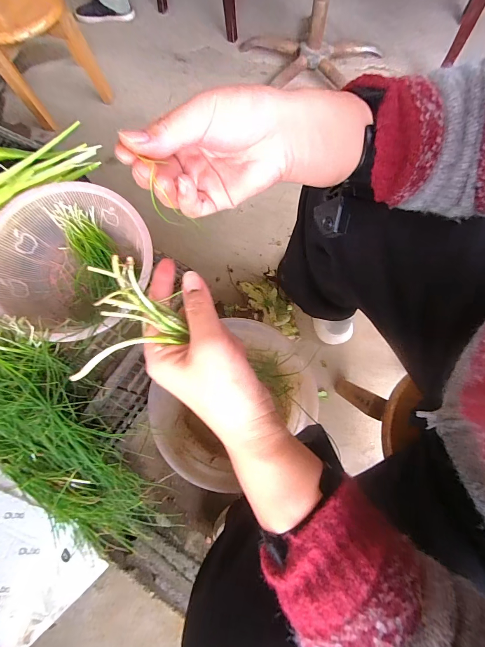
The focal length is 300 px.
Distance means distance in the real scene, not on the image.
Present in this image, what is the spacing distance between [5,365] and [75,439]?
0.153 metres

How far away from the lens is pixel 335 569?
0.562 feet

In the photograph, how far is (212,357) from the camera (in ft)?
0.637

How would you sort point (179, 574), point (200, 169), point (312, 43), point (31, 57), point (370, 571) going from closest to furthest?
point (370, 571) → point (200, 169) → point (179, 574) → point (312, 43) → point (31, 57)

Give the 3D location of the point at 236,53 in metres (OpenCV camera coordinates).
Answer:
(-0.017, -1.044, 1.184)

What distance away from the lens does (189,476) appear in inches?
22.22

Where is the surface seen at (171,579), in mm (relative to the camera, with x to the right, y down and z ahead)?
(-124, 458, 528)

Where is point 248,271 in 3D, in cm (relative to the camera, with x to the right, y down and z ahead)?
(2.2, -14.4, 84.0)

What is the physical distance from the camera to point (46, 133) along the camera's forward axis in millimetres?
1083

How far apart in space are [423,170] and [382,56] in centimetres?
134.3

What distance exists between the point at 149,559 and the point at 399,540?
0.524 m

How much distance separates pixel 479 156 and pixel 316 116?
0.153m

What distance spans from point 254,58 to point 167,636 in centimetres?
164.1

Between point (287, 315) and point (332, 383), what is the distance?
0.662 ft

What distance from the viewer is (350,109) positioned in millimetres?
225

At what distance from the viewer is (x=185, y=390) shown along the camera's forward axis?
8.09 inches

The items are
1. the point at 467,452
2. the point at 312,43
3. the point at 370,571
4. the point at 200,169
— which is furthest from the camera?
the point at 312,43

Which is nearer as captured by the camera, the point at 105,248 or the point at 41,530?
the point at 41,530

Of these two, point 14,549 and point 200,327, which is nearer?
point 200,327

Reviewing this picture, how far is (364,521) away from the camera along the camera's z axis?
189 millimetres

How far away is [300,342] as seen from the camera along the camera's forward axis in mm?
747

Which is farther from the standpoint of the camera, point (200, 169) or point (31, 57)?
point (31, 57)

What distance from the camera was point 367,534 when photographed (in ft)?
0.601
